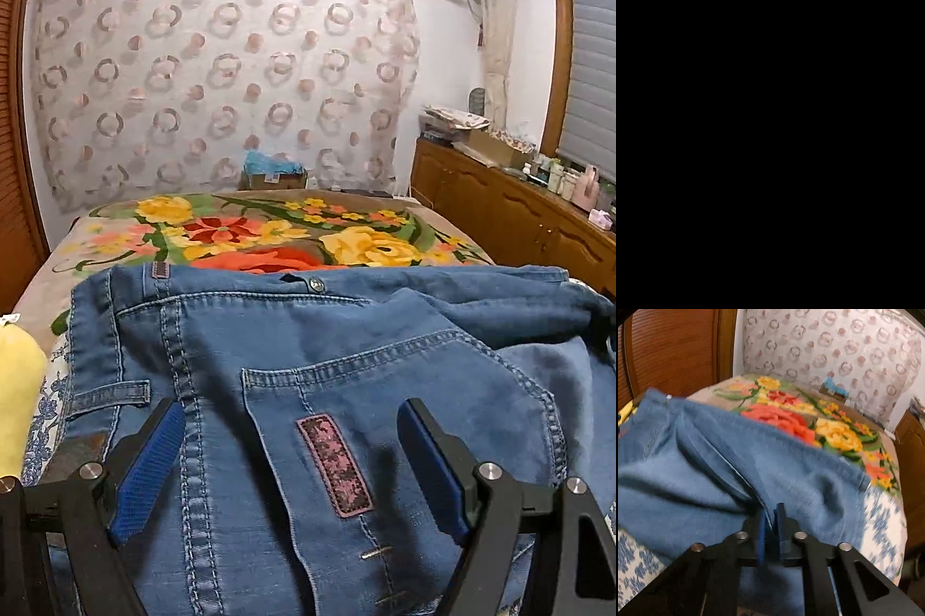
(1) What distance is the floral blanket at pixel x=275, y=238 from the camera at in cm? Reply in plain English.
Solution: The estimated depth of the floral blanket at pixel x=275, y=238 from the camera is 92.0 centimeters.
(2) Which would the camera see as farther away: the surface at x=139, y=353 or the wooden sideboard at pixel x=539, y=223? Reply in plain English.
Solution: Of the surface at x=139, y=353 and the wooden sideboard at pixel x=539, y=223, the more remote from the camera is the wooden sideboard at pixel x=539, y=223.
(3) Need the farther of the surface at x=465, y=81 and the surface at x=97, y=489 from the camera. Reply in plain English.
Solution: Of the surface at x=465, y=81 and the surface at x=97, y=489, the one sitting further away is the surface at x=465, y=81.
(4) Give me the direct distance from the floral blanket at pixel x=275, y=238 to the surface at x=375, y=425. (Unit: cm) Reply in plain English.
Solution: distance from the floral blanket at pixel x=275, y=238 to the surface at x=375, y=425 is roughly 83.4 centimeters
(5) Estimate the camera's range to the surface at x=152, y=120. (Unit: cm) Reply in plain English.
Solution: The depth at the surface at x=152, y=120 is 138.1 centimeters.
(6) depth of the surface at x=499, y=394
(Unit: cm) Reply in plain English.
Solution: Seen from the camera, the surface at x=499, y=394 lies at a depth of 13.8 centimeters.
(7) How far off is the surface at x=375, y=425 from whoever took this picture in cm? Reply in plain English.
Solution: From where the picture was taken, the surface at x=375, y=425 is about 13.2 centimeters away.
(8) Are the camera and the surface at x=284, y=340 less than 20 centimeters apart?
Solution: yes
